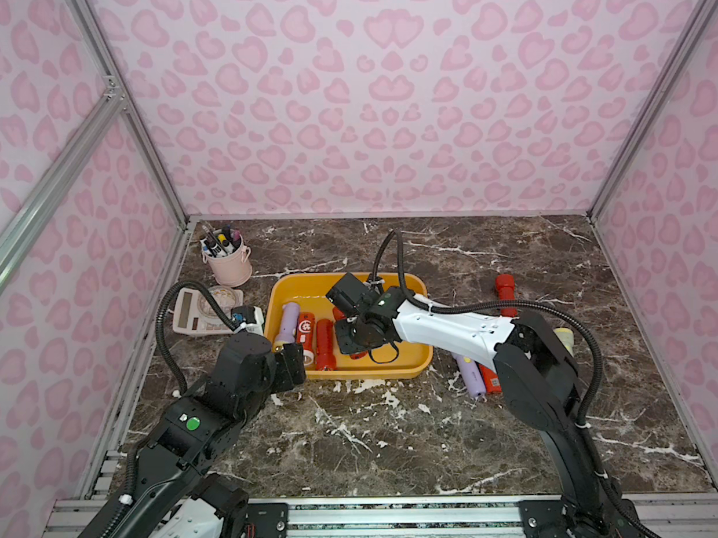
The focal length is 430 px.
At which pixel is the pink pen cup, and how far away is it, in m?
(232, 270), 1.071 m
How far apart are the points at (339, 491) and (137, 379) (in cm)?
50.9
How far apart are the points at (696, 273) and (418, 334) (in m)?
0.674
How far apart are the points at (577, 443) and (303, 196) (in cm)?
88.9
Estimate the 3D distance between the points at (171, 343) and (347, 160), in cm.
61.4
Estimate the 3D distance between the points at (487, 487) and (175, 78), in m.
1.050
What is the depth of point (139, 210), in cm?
107.4
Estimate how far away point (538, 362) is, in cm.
56.9
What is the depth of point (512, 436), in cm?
85.0
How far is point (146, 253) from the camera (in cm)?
110.3
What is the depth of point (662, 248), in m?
1.018
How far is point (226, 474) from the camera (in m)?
0.808
